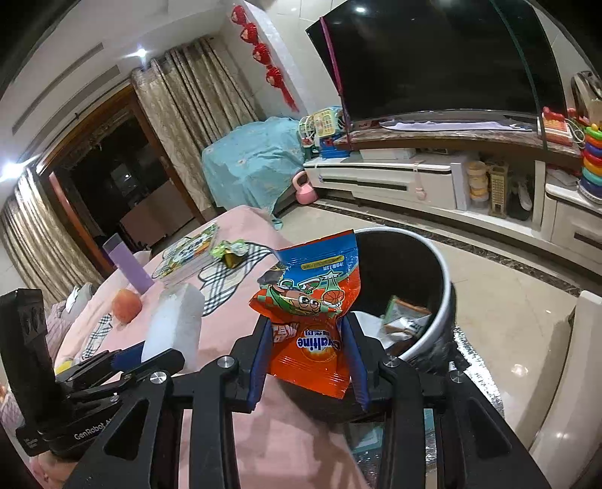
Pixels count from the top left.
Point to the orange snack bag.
(312,320)
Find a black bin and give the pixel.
(444,286)
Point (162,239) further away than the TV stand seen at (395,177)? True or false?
true
